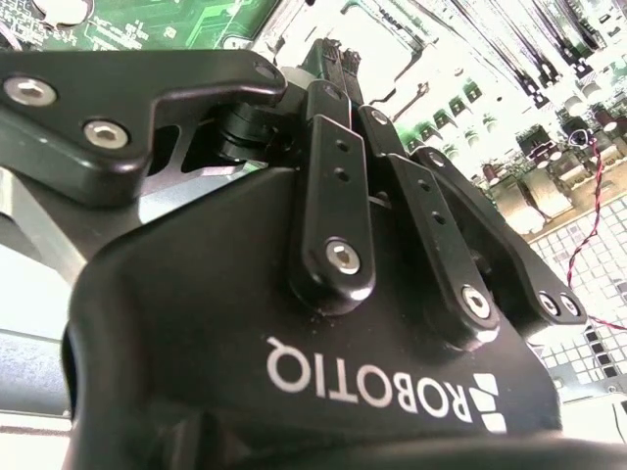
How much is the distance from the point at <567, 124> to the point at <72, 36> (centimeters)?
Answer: 25.7 cm
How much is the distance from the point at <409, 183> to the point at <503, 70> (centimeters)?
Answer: 12.9 cm
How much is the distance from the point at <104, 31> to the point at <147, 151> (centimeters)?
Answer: 12.8 cm
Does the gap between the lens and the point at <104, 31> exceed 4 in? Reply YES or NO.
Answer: YES
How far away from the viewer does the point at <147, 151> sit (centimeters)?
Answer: 7.8 cm
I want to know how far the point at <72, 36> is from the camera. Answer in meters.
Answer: 0.168 m
